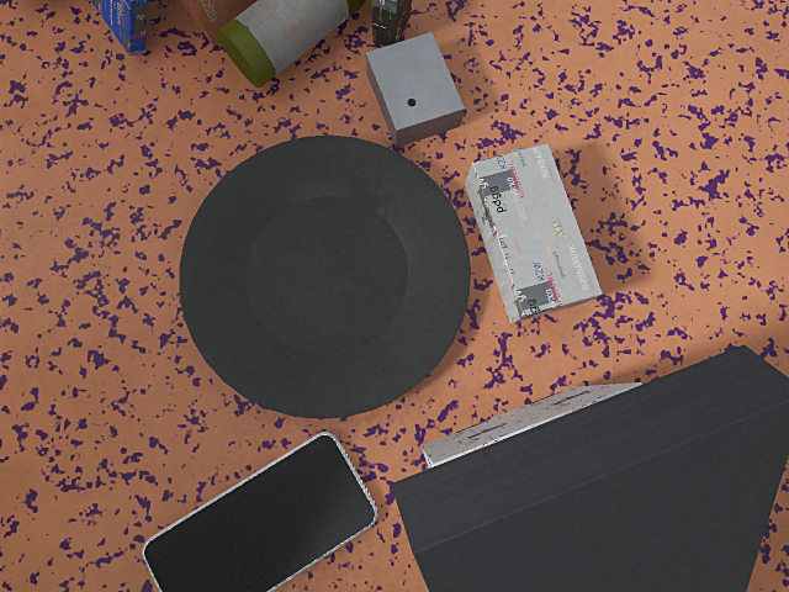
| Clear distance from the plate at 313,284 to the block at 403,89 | 0.9cm |
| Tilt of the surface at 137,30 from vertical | 0 deg |
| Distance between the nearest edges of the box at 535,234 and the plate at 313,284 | 1.5cm |
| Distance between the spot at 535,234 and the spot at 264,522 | 26.8cm |
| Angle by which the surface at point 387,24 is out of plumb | 0 deg |
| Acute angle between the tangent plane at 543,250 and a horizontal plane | 0 deg |
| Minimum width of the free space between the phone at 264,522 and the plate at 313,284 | 1.2cm |
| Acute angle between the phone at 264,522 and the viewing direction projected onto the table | 54 deg |
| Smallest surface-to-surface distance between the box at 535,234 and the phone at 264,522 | 14.9cm |
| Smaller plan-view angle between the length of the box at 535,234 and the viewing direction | 21 deg |
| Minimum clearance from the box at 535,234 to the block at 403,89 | 4.6cm |
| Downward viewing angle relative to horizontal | 79 deg |
